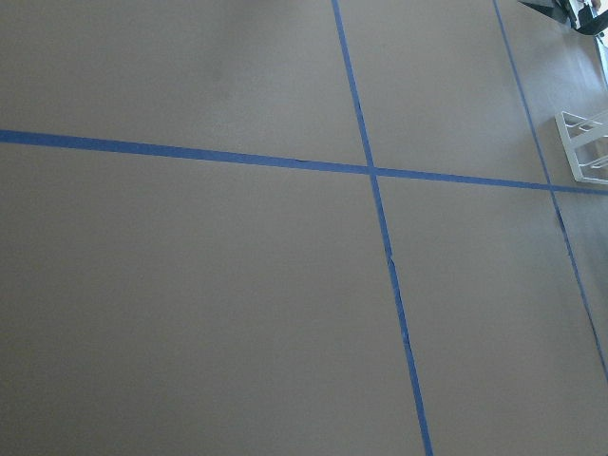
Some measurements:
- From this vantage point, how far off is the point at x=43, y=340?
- approx. 0.29 meters
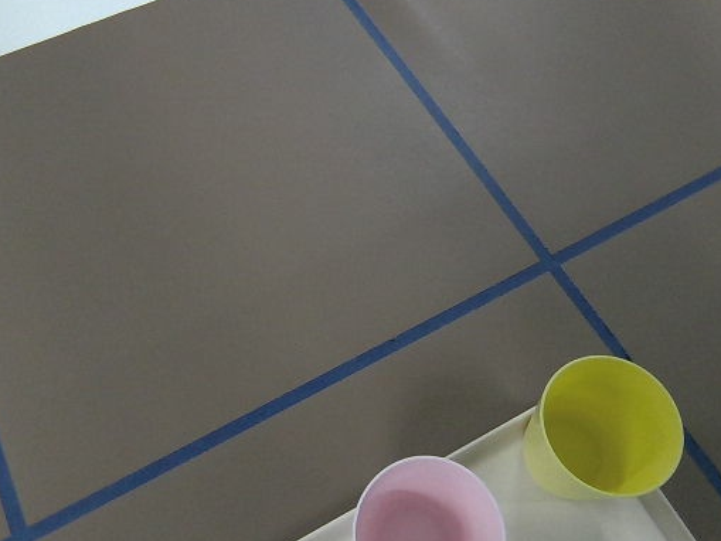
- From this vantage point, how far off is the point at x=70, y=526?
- approx. 0.40 meters
